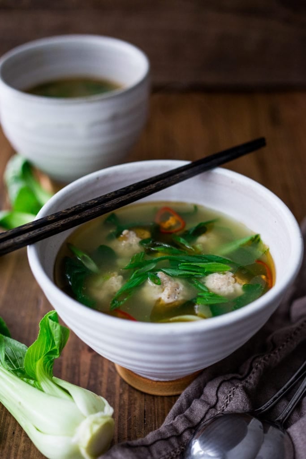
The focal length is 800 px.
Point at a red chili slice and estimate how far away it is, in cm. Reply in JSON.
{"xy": [169, 220], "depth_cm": 47.2}
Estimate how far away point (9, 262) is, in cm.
53.9
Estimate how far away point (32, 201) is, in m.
0.566
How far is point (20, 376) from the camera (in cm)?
41.9
